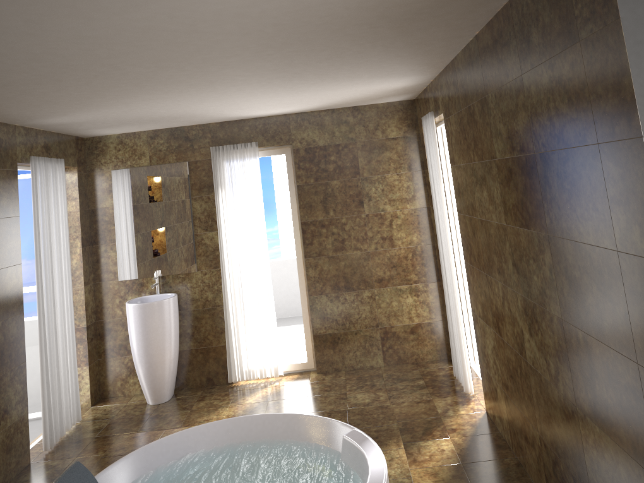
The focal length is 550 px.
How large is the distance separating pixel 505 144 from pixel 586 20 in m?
1.10

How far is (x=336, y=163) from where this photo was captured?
5.37 m

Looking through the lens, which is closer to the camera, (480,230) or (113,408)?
(480,230)

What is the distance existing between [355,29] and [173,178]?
3.31 meters

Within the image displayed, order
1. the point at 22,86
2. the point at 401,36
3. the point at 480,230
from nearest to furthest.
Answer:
the point at 401,36, the point at 22,86, the point at 480,230

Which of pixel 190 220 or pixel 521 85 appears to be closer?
pixel 521 85

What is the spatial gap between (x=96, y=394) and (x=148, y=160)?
223 cm

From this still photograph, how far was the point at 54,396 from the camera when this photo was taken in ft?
15.3

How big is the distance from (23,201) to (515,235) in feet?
14.6

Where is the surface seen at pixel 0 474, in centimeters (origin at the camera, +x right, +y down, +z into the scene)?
(-214, 151, 409)

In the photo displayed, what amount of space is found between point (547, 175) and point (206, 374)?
415 cm

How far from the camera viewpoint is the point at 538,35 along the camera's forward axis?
2104 mm

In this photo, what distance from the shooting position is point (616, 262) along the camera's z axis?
6.17 ft

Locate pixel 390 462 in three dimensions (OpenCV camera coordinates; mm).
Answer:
(397, 1244, 3538)

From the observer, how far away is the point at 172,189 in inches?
213

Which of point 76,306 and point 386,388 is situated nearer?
point 386,388

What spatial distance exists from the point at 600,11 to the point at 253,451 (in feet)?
11.2

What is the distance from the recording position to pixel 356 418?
4189 mm

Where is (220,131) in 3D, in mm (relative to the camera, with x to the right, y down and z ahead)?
(-1022, -1080, 5360)

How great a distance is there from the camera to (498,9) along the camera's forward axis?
2.47 metres

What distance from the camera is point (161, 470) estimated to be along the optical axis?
3870 millimetres

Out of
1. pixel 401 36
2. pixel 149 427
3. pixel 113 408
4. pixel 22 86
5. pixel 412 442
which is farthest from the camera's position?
pixel 113 408

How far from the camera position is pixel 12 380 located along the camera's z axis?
13.8ft
